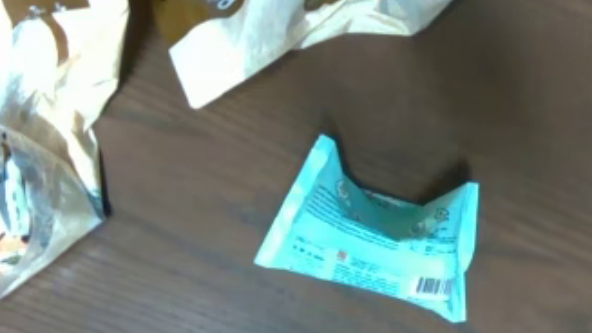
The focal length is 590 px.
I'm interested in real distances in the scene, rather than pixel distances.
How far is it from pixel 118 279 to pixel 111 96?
0.376 feet

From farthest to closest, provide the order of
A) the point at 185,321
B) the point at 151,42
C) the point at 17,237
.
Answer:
1. the point at 151,42
2. the point at 185,321
3. the point at 17,237

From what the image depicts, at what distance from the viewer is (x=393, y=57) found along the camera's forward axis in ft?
1.301

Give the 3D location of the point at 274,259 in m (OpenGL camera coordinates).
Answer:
(-0.011, -0.056, -0.359)

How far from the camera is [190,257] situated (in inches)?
14.72

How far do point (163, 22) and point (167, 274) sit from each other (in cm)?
15.7

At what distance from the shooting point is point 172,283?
371 mm

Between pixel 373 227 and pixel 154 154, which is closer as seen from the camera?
pixel 373 227

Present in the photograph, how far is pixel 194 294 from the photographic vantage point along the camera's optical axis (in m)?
0.369

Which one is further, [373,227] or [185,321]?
[185,321]

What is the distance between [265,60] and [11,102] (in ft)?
0.456

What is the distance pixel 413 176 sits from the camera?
1.239 feet

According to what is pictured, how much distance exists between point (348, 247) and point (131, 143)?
15.5cm

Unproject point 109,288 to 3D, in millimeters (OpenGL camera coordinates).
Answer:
(-108, -73, -373)

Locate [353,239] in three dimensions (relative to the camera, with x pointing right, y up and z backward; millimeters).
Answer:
(34, -41, -331)

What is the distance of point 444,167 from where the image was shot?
1.239 ft

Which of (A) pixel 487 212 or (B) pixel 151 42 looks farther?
(B) pixel 151 42

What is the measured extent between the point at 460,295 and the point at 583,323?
8.8 centimetres

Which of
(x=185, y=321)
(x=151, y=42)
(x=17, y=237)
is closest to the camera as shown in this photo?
(x=17, y=237)

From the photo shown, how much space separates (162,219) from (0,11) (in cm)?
14.6

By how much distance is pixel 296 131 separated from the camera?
38.8 cm

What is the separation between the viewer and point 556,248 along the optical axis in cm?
36.2

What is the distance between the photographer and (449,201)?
33.6 cm
